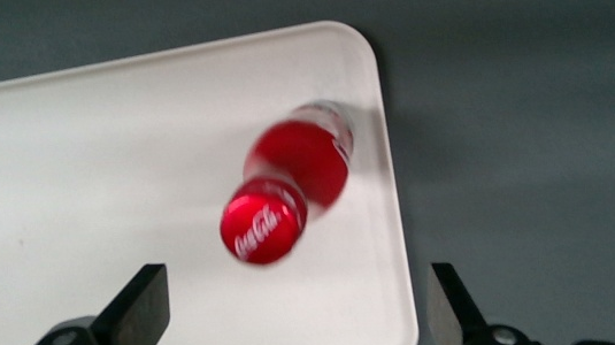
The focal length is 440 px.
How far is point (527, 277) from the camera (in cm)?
32.7
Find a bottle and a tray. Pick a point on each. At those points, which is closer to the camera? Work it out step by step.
Bottle: at (297, 165), depth ~ 21.7 cm
Tray: at (94, 171), depth ~ 34.1 cm
Compare the depths: 21.7 < 34.1
Closer to the camera: bottle
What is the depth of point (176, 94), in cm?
32.8
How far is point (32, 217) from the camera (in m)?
0.351
